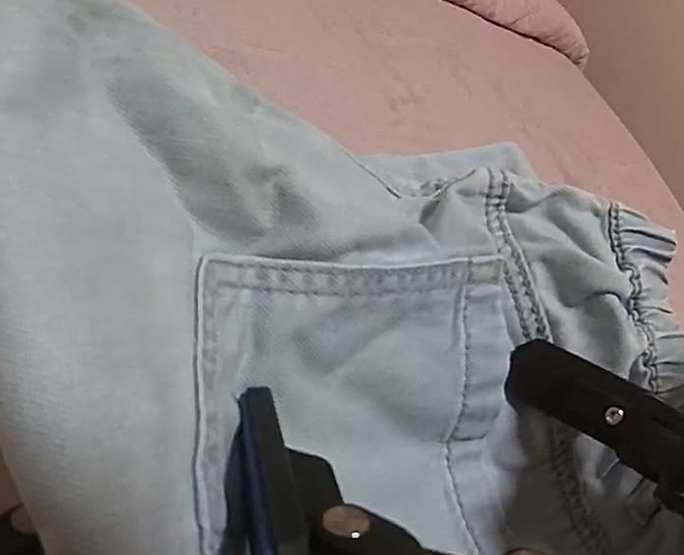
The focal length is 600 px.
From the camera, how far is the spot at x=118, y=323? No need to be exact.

0.09 m

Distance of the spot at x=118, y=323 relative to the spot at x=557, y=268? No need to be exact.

0.14 m

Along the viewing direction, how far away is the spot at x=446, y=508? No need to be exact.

0.16 m

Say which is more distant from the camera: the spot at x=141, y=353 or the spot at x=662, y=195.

The spot at x=662, y=195

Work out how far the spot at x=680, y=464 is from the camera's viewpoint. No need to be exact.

0.12 m

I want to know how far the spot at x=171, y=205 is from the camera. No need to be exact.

0.11 m

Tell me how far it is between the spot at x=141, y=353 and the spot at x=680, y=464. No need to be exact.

0.12 m

